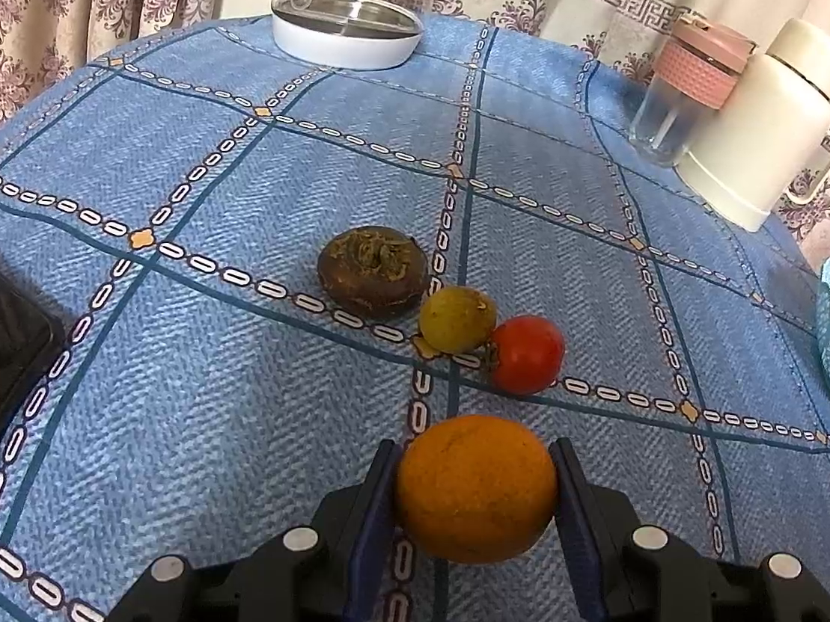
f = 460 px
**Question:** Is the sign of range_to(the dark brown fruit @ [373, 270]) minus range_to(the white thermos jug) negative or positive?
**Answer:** Negative

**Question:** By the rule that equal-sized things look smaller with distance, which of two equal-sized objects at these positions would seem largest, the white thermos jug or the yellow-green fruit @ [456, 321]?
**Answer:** The yellow-green fruit

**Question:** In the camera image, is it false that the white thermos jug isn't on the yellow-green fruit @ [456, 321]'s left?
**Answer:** No

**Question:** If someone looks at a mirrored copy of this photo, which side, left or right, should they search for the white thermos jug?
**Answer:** Left

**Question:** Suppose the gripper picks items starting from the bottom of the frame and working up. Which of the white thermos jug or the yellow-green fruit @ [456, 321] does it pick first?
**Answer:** The yellow-green fruit

